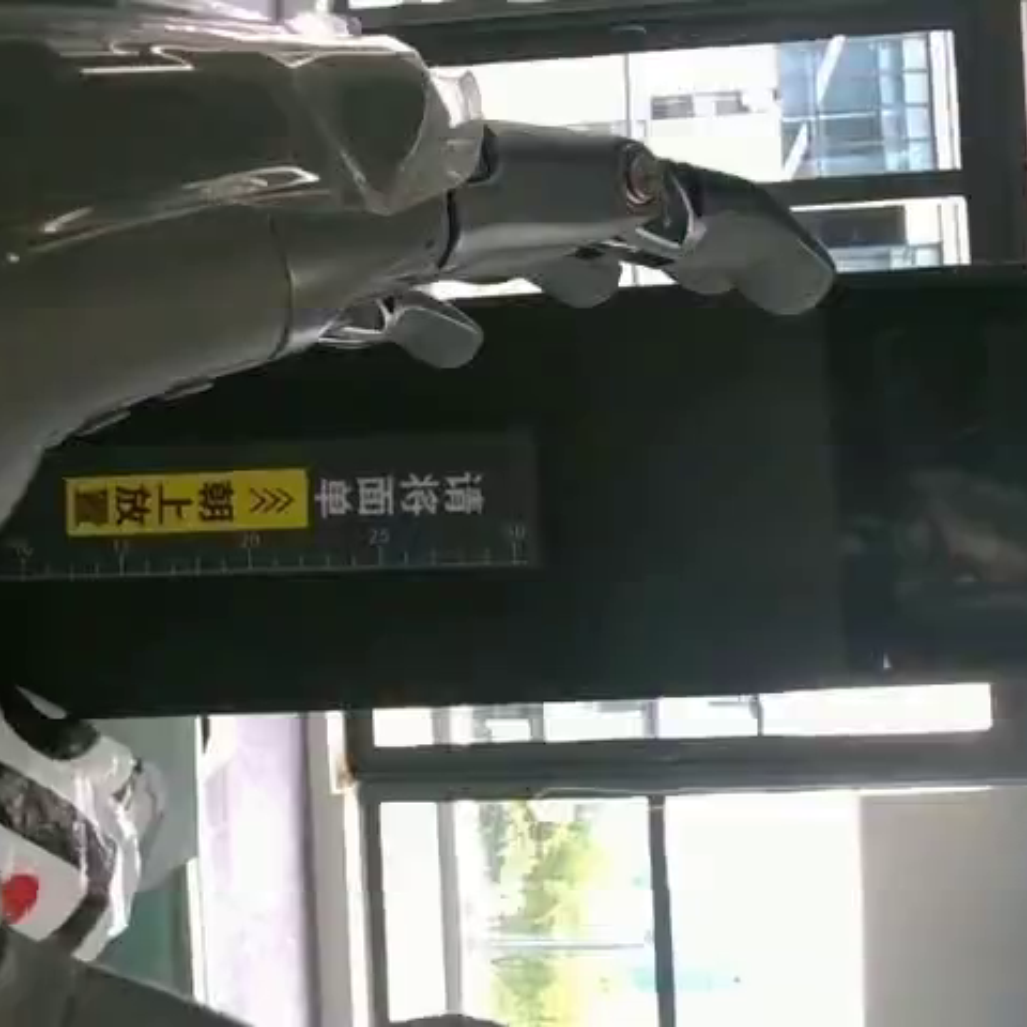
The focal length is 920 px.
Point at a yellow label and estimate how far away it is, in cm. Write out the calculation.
Location: (223, 501)
Edge pixels: (65, 507), (306, 498)
Size in the image = √((306 - 65)² + (507 - 498)²) = 241 px
Physical size ≈ 9.3 cm
Distance = focal length · physical size / size in the image = 920 · 9.3 / 241 = 35.5 cm
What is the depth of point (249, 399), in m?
0.339
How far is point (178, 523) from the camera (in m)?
0.339
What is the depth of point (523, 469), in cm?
33.3
